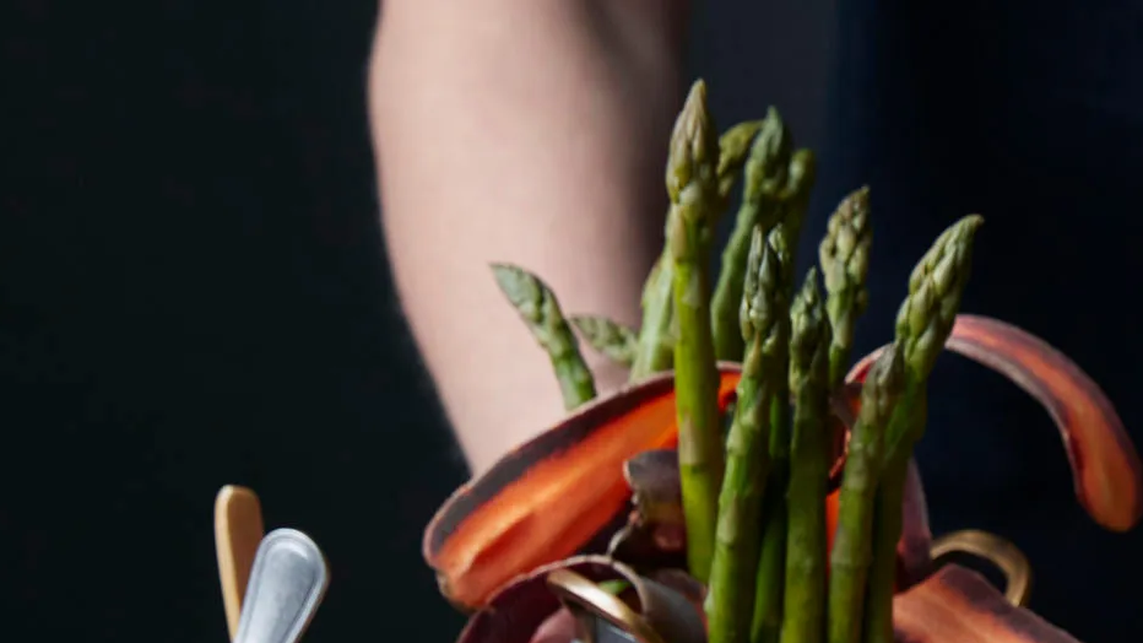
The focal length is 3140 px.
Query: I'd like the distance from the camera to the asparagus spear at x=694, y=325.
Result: About 84.1 cm from the camera.
